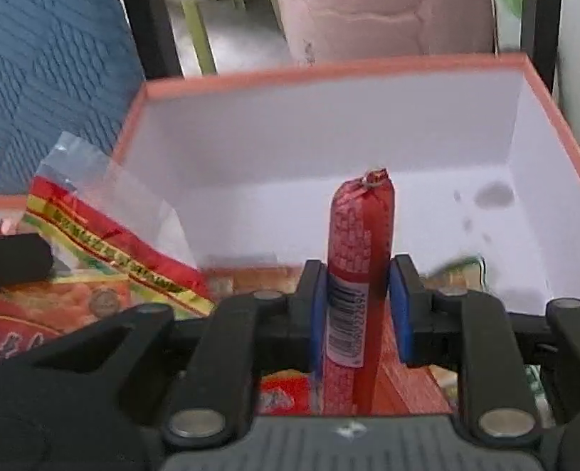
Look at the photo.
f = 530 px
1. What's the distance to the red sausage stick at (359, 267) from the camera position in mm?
122 millimetres.
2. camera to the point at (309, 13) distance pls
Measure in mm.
968 millimetres.
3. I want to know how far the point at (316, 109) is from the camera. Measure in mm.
403 millimetres.
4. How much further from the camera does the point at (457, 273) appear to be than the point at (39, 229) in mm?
159 millimetres.
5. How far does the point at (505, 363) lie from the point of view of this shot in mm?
71 millimetres.
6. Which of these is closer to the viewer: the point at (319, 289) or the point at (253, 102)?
The point at (319, 289).
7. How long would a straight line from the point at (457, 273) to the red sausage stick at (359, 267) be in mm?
255 millimetres.
